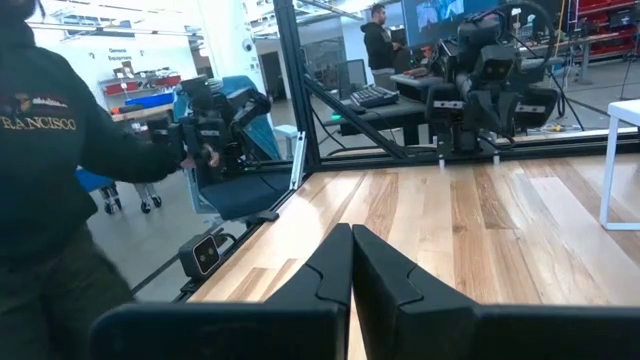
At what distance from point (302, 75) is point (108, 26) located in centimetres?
451.8

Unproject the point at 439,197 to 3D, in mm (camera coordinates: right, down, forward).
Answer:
(208, 27, 569)

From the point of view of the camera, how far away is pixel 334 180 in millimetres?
753

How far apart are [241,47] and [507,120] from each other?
371.7 cm

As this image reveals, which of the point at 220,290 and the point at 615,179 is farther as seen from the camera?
the point at 615,179

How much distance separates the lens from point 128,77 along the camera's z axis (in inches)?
163.32

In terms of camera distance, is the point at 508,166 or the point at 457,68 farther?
the point at 508,166

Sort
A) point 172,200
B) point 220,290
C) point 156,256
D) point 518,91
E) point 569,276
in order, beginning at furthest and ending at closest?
point 172,200 → point 156,256 → point 518,91 → point 220,290 → point 569,276

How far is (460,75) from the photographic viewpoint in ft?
1.819

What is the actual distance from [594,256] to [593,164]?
319 mm

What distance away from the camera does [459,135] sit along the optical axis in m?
0.698

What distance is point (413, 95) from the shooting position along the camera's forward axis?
3.948 ft

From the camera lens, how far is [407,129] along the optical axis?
1.148m

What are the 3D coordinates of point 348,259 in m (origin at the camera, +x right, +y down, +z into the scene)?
(0.007, 0.018, 0.077)

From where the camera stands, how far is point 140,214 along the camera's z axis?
3.238 m

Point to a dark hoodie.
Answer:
(60, 171)

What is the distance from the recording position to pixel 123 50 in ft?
13.493

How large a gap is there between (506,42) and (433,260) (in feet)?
1.214
